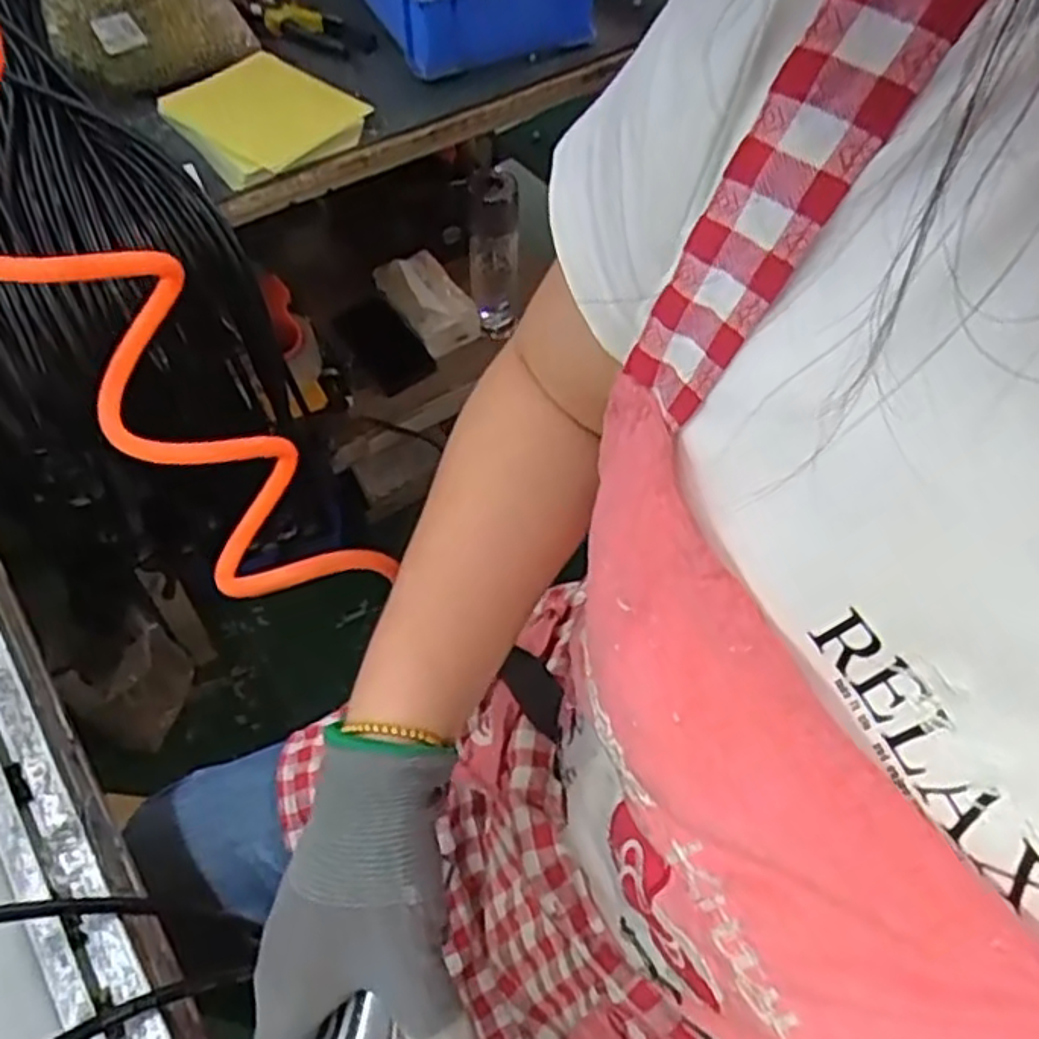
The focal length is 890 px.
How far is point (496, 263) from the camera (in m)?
1.177
